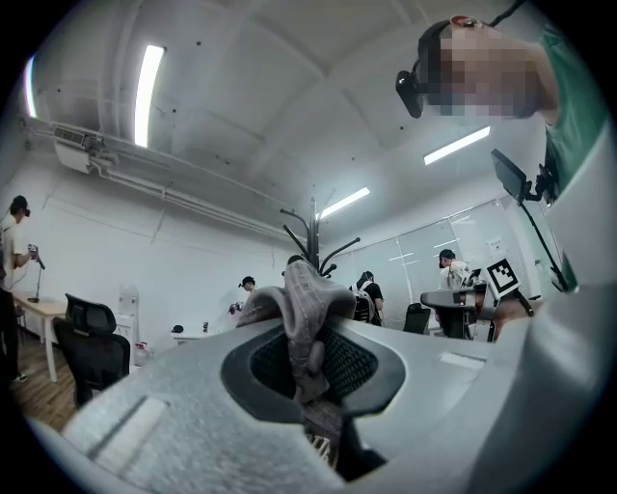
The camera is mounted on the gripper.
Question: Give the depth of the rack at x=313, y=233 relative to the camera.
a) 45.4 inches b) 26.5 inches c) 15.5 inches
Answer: b) 26.5 inches

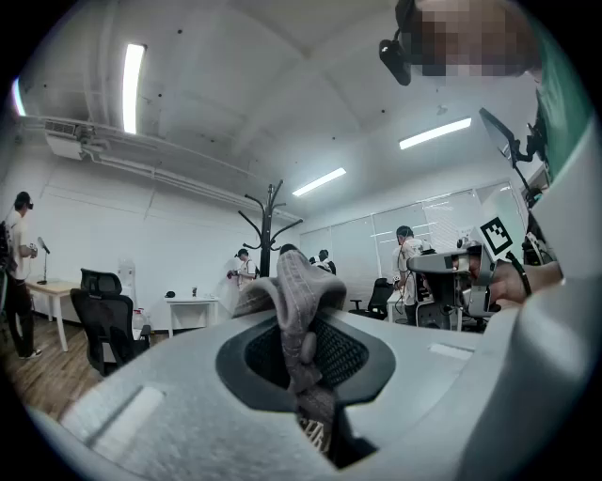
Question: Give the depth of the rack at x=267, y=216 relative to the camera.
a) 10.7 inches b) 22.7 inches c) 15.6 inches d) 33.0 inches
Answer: d) 33.0 inches

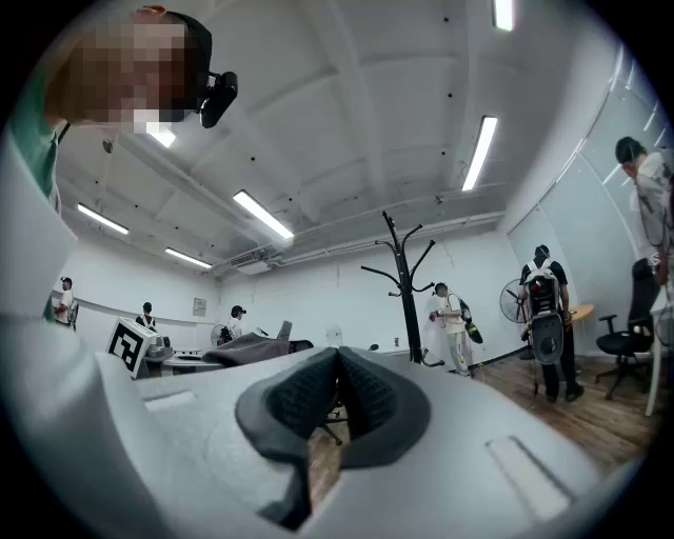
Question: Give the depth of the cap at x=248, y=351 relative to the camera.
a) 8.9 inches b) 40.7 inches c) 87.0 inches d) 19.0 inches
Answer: a) 8.9 inches

